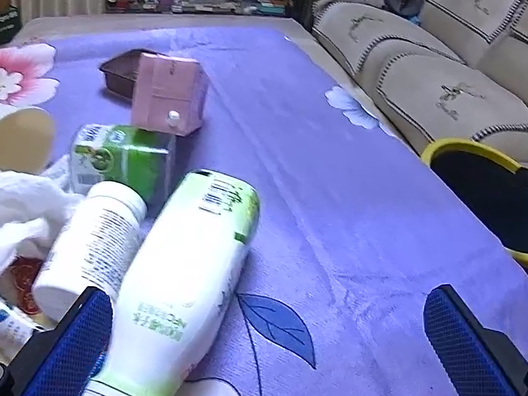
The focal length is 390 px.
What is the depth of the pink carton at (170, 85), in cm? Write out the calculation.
Real size ≈ 5.0 cm
Endpoints: (163, 133), (175, 56)
Apparent size = √((175 − 163)² + (133 − 56)²) = 78 px
Distance from the camera = focal length × real size ÷ apparent size = 390 × 5.0 ÷ 78 = 25.0 cm
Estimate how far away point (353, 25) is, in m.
1.755
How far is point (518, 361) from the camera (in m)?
0.069
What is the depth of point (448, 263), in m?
0.273
